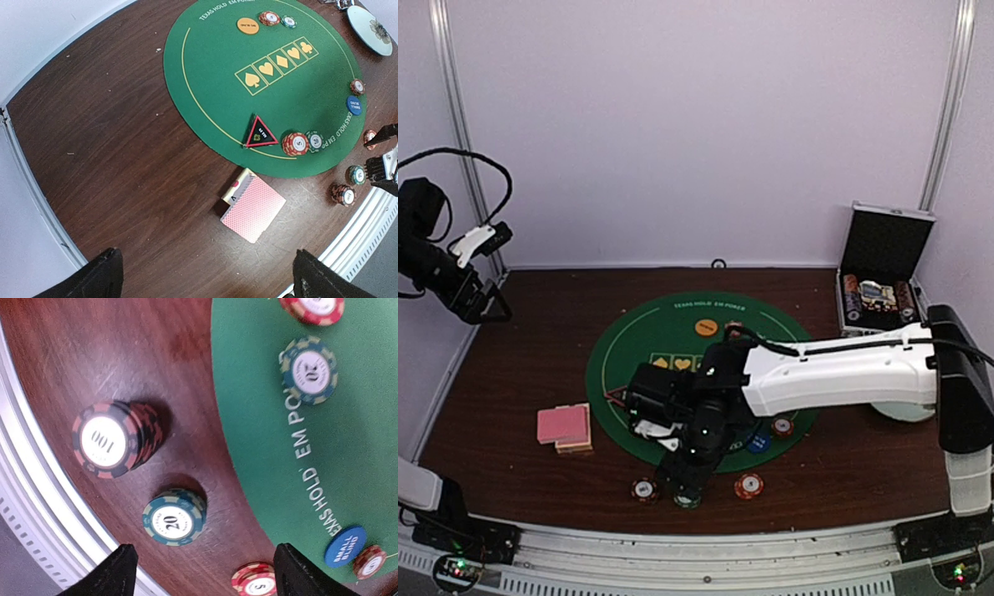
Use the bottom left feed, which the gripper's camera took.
how far is the blue dealer disc at (x=344, y=545) away from the gripper tips
[m]
=> 0.146 metres.
